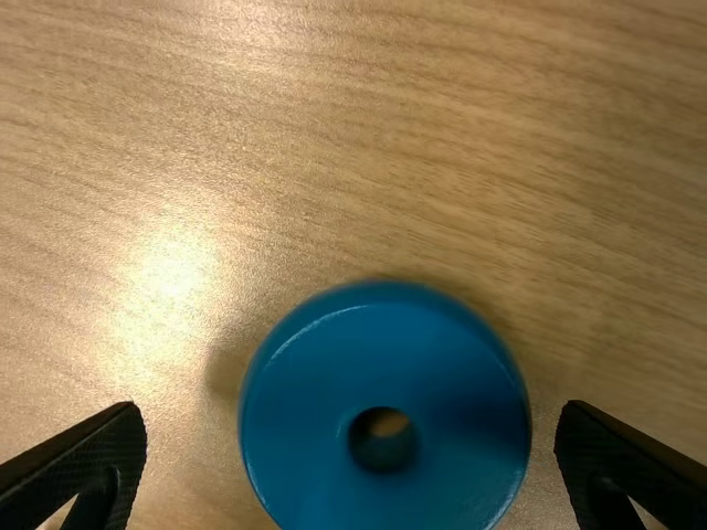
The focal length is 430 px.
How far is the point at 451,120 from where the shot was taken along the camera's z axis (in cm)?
10.3

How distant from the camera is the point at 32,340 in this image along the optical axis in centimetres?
11.6

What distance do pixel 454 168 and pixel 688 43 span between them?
59 millimetres

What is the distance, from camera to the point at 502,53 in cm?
10.0

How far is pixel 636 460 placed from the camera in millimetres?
68

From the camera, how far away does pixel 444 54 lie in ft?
0.331

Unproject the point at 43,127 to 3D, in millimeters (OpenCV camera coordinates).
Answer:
(-78, -36, 109)

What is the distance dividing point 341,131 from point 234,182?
0.097 ft

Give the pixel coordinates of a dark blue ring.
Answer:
(309,432)

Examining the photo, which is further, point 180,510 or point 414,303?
point 180,510

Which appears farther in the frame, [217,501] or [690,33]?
[217,501]

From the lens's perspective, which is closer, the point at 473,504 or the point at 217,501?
the point at 473,504

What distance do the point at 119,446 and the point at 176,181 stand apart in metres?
0.062

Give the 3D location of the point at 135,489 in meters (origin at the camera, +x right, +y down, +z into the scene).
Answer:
(-0.046, 0.048, 0.092)

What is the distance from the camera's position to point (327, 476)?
3.73 inches

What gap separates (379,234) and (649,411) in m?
0.082

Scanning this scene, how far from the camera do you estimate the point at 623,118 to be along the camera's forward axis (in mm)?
100

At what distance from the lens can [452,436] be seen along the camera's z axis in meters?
0.092
